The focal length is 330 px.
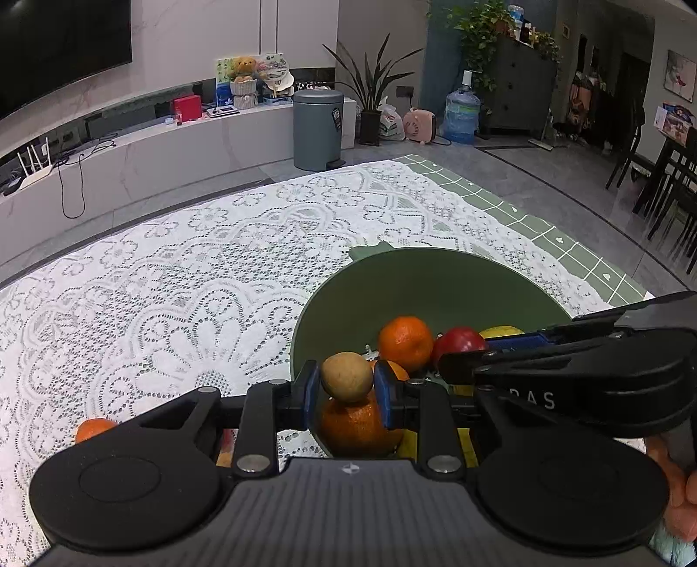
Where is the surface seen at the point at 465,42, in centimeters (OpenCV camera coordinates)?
(92.2, -197.1, 190.0)

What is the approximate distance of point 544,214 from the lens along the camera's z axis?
1.454 m

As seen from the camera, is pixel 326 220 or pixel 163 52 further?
pixel 163 52

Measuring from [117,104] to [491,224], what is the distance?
1.806m

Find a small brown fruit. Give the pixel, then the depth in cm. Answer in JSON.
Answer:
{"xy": [347, 376], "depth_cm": 14.8}

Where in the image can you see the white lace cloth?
(174, 283)

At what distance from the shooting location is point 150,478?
0.048 m

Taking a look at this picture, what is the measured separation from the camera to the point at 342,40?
157.4 centimetres

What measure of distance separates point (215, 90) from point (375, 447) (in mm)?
1870

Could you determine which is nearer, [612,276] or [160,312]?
[160,312]

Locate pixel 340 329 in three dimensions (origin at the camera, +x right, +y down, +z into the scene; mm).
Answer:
(-7, 26, 226)

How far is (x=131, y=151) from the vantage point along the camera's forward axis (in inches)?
45.37

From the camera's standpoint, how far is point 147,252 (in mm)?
360

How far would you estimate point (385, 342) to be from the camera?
0.788ft

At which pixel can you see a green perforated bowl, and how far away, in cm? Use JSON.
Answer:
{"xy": [436, 279], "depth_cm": 25.6}

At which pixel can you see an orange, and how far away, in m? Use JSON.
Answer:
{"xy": [355, 425], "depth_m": 0.155}

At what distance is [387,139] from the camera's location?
201.1 centimetres

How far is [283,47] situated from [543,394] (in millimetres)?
2018

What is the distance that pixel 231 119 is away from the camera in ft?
4.470

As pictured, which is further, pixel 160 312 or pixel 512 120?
pixel 512 120

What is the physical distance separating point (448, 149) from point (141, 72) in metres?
1.969
